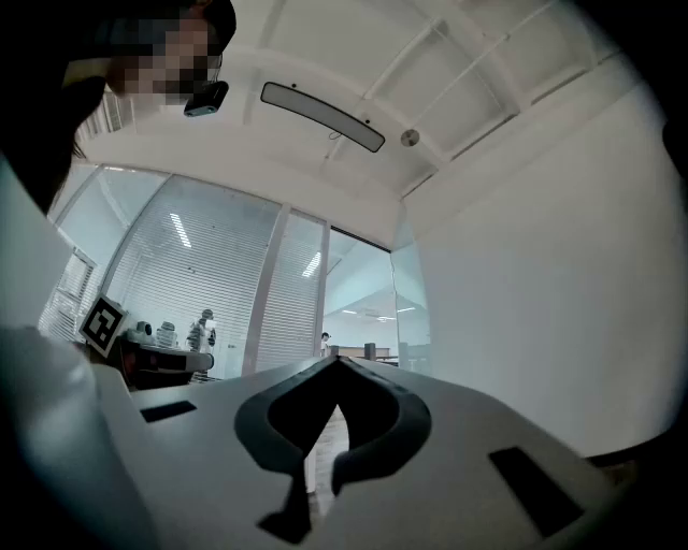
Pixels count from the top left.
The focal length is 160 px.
The range from the camera to point (466, 255) is 1.42 m.
In this photo, of point (263, 339) and point (257, 144), the one closer to the camera is point (263, 339).
The camera depth at point (304, 294) is 1.26 m.
The depth of point (298, 216) is 1.46 m.
Of point (471, 152) and point (288, 245), the one with the larger depth is point (471, 152).
